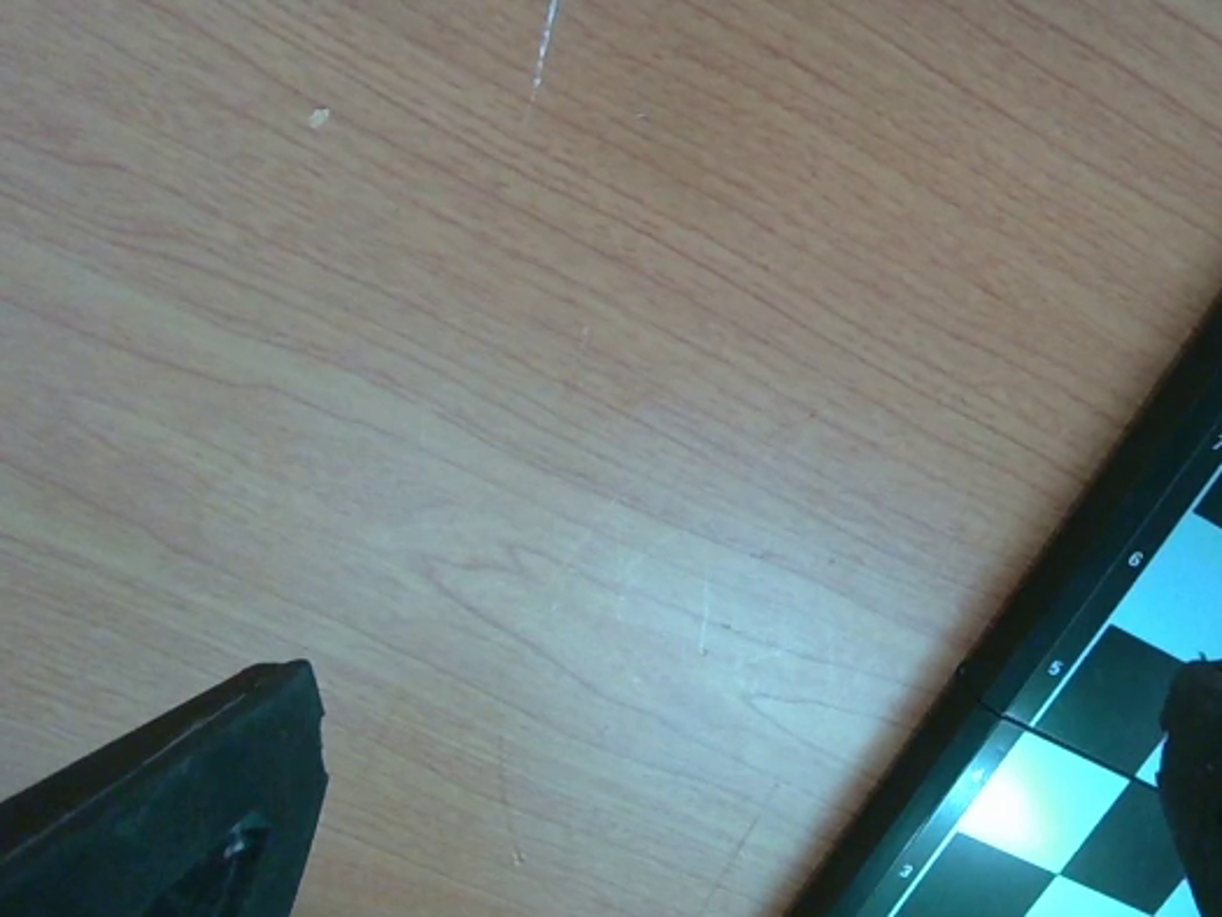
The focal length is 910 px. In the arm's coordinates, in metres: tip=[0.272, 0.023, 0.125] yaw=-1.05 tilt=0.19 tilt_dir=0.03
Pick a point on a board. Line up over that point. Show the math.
Board: pixel (1016, 829)
Spot straight below the gripper: (695, 415)
Offset right in the picture ≈ 0.077 m
Offset up in the picture ≈ -0.105 m
Picture right, in the arm's axes = (cos(yaw), sin(yaw)) = (cos(-1.05), sin(-1.05)) = (0.498, -0.867)
Picture up, in the arm's axes = (-sin(yaw), cos(yaw)) = (0.867, 0.498)
Move = offset right · picture right + offset up · picture up = 0.077 · (0.498, -0.867) + (-0.105) · (0.867, 0.498) = (-0.053, -0.119) m
Target = tip + move = (0.272, 0.023) + (-0.053, -0.119) = (0.219, -0.096) m
Length of the move = √((-0.053)² + (-0.119)²) = 0.130 m
Already lined up (within 0.02 m)? 0.130 ≥ 0.02, so no
